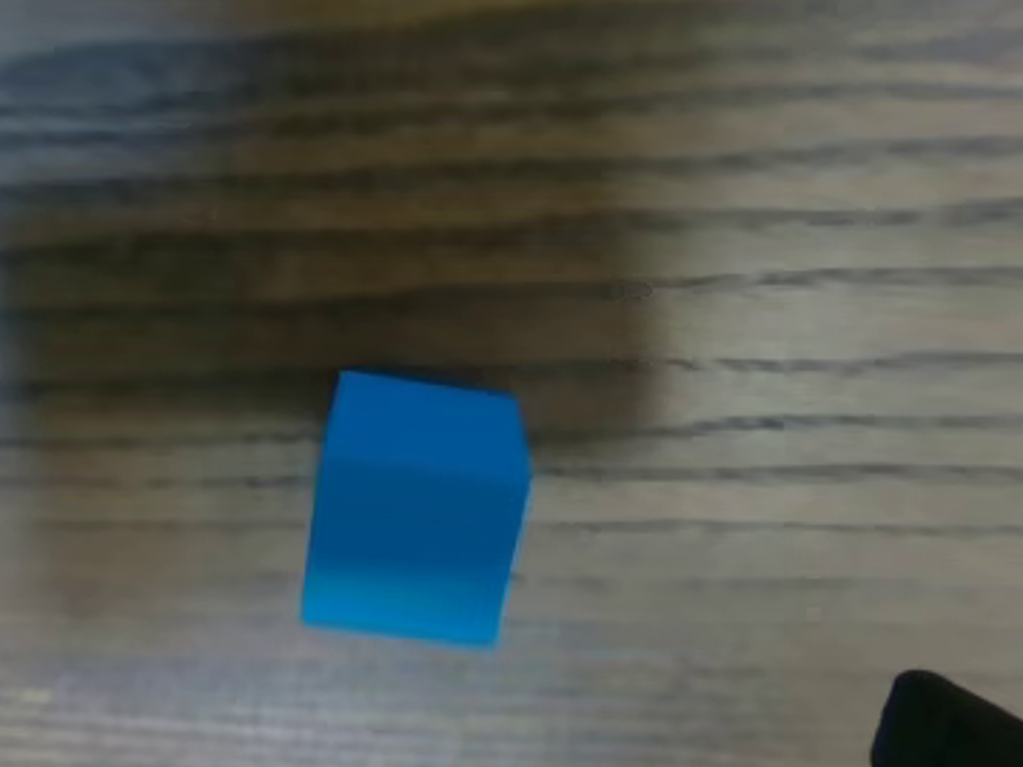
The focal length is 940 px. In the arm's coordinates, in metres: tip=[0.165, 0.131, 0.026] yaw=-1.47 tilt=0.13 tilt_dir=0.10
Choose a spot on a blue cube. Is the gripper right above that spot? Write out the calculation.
Blue cube: at (417, 511)
Where the gripper would land: (419, 637)
Error right in the image ≈ 0.000 m
Error up in the image ≈ 0.015 m
Image right, in the arm's axes = (cos(yaw), sin(yaw)) = (cos(-1.47), sin(-1.47)) = (0.101, -0.995)
Image up, in the arm's axes = (-sin(yaw), cos(yaw)) = (0.995, 0.101)
Move = error right × image right + error up × image up = 0.000 × (0.101, -0.995) + 0.015 × (0.995, 0.101) = (0.015, 0.002) m
Target = tip + move = (0.165, 0.131) + (0.015, 0.002) = (0.180, 0.133) m
Length of the move = √(0.015² + 0.002²) = 0.015 m
Lined up (within 0.02 m)? 0.015 < 0.02, so yes
